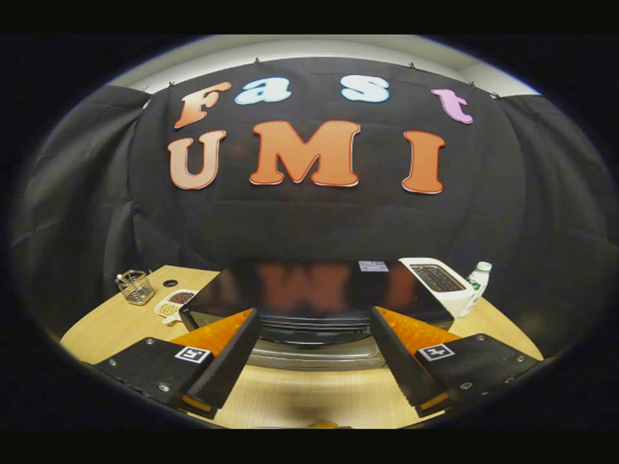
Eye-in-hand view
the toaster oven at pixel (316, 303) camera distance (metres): 0.267
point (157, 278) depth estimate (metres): 0.671
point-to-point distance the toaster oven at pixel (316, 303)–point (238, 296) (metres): 0.112
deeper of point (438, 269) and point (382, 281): point (438, 269)
